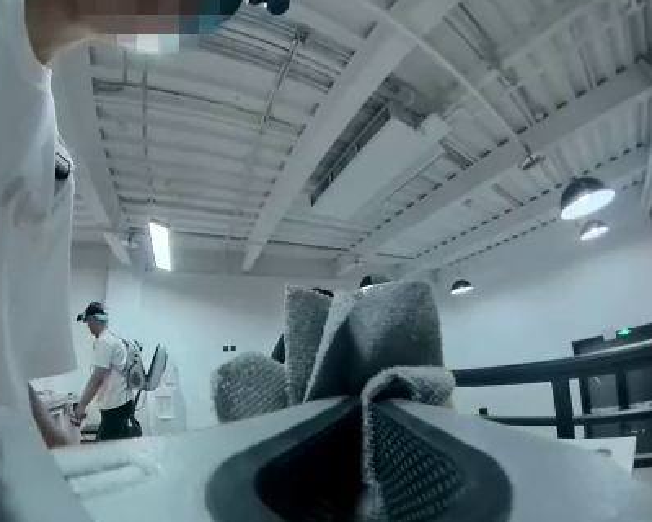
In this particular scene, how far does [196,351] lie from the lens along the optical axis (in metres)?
3.51

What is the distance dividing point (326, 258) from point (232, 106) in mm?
3492

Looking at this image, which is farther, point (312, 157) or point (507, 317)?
point (507, 317)

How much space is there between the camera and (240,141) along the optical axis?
2069mm

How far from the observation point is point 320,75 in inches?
61.17

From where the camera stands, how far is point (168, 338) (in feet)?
11.23

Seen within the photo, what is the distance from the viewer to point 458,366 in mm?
5275

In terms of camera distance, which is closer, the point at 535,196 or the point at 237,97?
the point at 237,97

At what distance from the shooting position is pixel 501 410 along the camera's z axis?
3.76 metres

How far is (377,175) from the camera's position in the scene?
7.053ft

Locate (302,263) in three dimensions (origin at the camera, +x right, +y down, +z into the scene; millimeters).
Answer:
(-452, 46, 4720)

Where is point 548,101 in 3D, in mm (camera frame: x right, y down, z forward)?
(1985, -1555, 1499)

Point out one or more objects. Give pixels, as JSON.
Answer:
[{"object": "cloth", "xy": [369, 328]}]

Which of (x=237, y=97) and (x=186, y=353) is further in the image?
(x=186, y=353)

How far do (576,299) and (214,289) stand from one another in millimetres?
6658

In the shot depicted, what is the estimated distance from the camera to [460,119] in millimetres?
1873

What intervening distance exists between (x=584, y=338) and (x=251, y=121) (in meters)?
6.16

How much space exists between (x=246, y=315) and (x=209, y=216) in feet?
5.66
